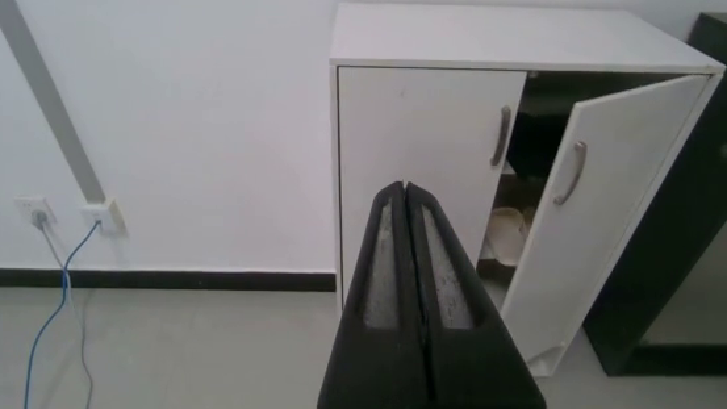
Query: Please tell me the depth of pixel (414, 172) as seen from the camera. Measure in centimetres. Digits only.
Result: 60.0
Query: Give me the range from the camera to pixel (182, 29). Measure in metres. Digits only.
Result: 0.741
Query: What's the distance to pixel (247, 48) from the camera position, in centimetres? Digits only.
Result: 76.1
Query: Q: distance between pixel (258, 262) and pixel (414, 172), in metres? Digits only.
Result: 0.623
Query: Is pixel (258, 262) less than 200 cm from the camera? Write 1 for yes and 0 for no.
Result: 1
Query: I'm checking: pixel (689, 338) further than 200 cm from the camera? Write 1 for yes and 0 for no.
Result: 0
